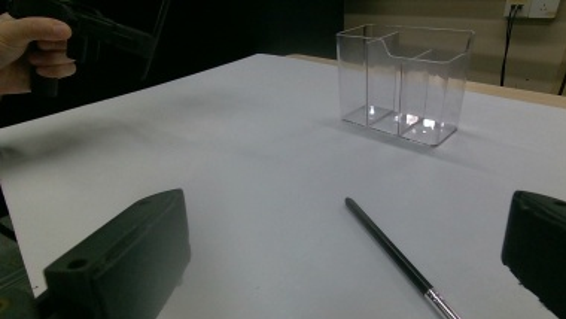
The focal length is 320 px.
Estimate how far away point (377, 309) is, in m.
0.18
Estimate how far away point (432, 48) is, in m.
0.33
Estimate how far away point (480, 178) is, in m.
0.28
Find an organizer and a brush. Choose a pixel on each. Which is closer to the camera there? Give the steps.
Organizer: pixel (405, 82), depth: about 31.2 cm
Brush: pixel (402, 261), depth: about 20.4 cm
Comparison: 20.4 < 31.2
Answer: brush
